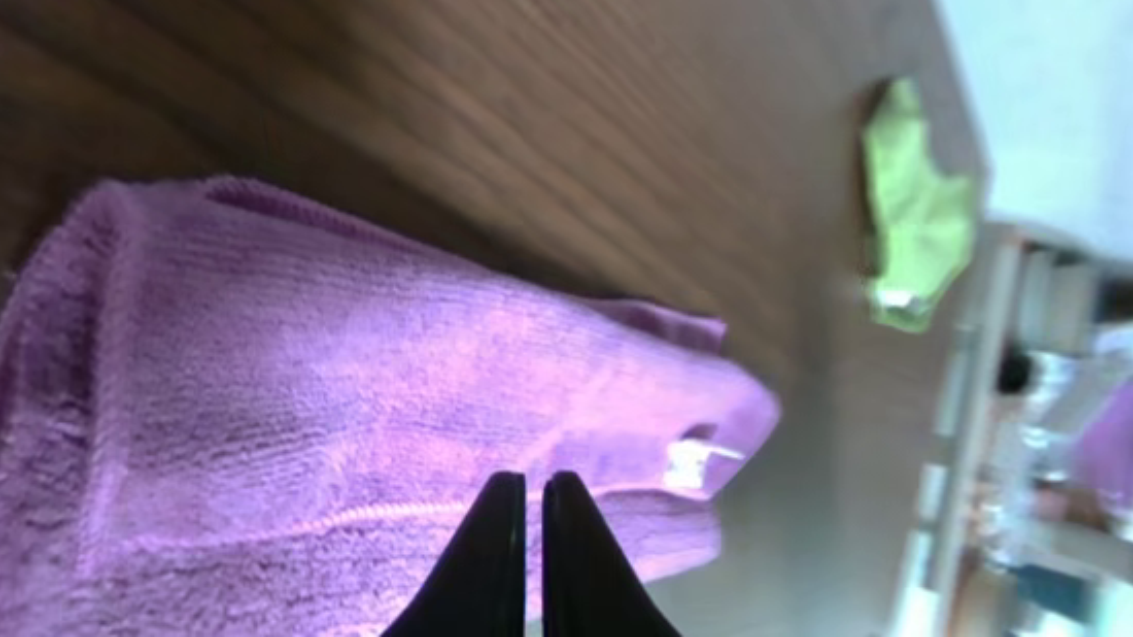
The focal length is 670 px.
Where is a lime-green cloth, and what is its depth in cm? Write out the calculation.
Pixel: (923, 203)
Opposite edges: (916, 86), (926, 327)
Size in pixels = sqrt((926 - 916)^2 + (327 - 86)^2) = 241 px
True size ≈ 20.2 cm
Distance = focal length * true size / size in pixels = 670 * 20.2 / 241 = 56.2 cm
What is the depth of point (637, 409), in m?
0.250
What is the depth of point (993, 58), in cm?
66.7
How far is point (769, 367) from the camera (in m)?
0.402
